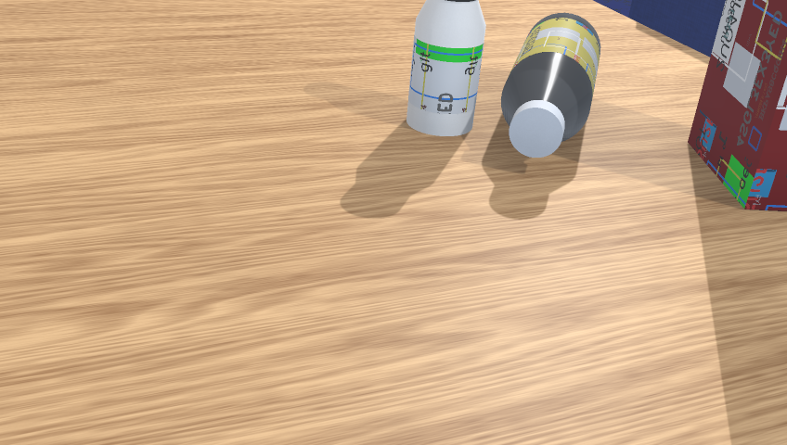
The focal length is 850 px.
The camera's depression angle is 29°.
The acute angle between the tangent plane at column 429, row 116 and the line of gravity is 0°.
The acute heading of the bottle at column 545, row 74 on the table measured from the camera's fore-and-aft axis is 13°.
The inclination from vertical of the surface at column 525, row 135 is 0°.
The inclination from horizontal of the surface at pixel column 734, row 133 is 90°.
